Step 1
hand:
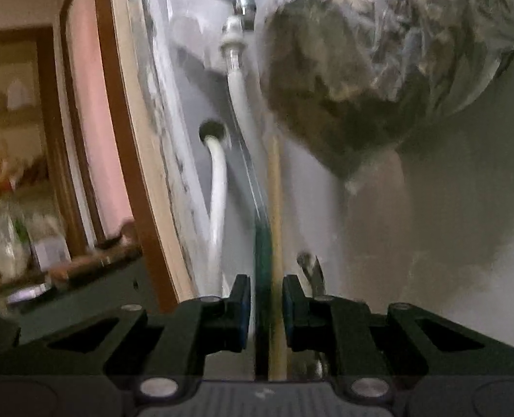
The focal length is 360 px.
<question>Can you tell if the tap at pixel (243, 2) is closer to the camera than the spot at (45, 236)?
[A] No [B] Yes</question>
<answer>[B]</answer>
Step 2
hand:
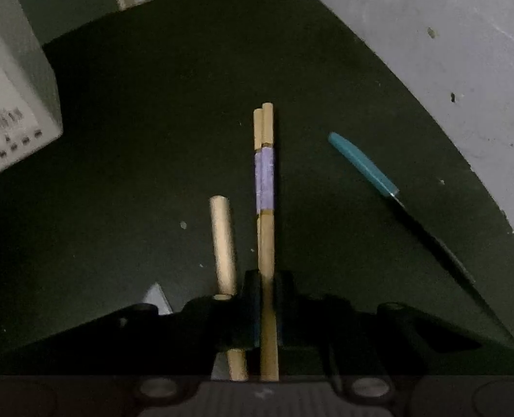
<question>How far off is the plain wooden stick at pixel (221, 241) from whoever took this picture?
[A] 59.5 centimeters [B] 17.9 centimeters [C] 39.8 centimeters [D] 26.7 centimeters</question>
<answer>[B]</answer>
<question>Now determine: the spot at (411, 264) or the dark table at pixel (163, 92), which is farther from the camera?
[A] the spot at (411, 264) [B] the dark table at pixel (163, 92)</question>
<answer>[B]</answer>
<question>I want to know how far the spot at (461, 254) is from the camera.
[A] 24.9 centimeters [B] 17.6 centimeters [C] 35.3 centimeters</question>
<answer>[B]</answer>
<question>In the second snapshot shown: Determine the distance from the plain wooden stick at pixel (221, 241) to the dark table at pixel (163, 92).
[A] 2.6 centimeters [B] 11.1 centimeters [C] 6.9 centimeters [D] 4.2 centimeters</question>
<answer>[B]</answer>
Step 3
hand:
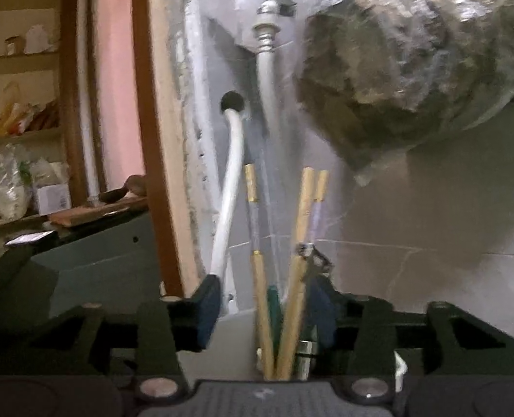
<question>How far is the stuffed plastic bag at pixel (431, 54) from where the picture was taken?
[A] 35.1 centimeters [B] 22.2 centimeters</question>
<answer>[B]</answer>
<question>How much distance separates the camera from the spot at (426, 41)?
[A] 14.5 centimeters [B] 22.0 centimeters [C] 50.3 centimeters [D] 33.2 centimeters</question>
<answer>[B]</answer>
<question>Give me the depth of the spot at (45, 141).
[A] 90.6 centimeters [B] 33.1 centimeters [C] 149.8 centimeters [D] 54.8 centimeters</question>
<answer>[C]</answer>
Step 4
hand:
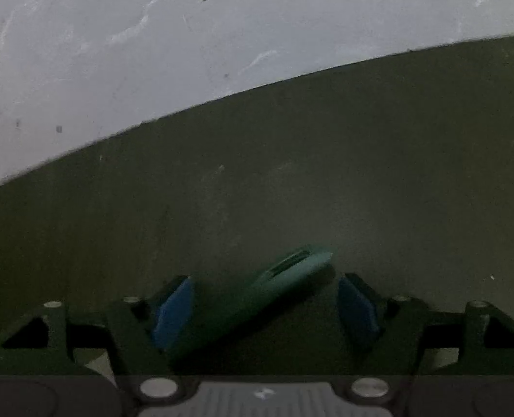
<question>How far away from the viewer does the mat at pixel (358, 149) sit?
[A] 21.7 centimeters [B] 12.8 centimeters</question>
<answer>[A]</answer>
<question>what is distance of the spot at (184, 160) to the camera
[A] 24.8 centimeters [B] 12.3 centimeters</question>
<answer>[A]</answer>
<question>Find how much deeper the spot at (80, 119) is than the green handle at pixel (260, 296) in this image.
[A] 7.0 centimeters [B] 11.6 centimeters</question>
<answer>[B]</answer>
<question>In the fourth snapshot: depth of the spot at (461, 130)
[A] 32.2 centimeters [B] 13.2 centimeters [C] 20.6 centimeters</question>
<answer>[C]</answer>
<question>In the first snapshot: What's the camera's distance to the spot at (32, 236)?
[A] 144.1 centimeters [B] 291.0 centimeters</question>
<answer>[A]</answer>
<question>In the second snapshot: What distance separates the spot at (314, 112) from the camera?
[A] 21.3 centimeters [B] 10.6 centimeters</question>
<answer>[A]</answer>
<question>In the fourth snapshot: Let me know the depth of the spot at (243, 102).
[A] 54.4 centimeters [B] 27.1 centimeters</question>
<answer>[B]</answer>
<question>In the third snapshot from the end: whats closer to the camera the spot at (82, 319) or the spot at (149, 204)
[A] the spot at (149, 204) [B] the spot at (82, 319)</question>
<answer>[B]</answer>
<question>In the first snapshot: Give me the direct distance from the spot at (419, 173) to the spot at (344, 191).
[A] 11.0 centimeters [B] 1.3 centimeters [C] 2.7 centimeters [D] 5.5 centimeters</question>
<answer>[A]</answer>
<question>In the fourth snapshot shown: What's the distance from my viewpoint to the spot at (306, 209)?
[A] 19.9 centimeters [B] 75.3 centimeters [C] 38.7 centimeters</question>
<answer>[A]</answer>
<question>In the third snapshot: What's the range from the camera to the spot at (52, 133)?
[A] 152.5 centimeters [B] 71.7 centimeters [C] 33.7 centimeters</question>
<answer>[A]</answer>
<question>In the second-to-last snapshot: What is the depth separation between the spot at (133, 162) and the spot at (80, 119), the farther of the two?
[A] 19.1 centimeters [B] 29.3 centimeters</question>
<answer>[B]</answer>
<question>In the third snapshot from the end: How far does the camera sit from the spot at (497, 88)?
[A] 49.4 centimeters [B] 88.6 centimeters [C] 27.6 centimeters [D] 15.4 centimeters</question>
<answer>[D]</answer>
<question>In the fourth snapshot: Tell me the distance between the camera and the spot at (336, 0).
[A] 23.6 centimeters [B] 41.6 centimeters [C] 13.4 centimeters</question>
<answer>[A]</answer>
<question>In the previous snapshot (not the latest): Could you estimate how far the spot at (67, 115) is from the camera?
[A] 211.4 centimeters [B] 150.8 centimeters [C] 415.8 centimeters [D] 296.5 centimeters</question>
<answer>[B]</answer>
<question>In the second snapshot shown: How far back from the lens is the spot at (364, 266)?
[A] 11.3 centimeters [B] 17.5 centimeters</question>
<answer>[B]</answer>
